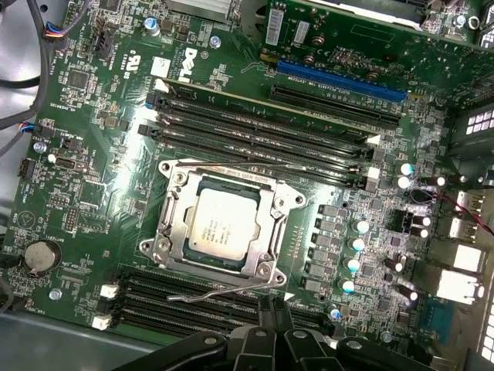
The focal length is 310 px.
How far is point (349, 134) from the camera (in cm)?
19.3
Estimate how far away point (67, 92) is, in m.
0.208
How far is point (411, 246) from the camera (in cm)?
21.0
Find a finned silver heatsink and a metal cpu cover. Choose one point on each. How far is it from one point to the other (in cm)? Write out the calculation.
Finned silver heatsink: at (218, 11), depth: about 20.1 cm
Metal cpu cover: at (225, 214), depth: about 20.1 cm
Offset in the image plane: about 13.4 cm
Depth offset = 20.1 - 20.1 = 0.0 cm
Distance = sqrt(offset in the image plane^2 + depth offset^2) = sqrt(13.4^2 + 0.0^2) = 13.4 cm
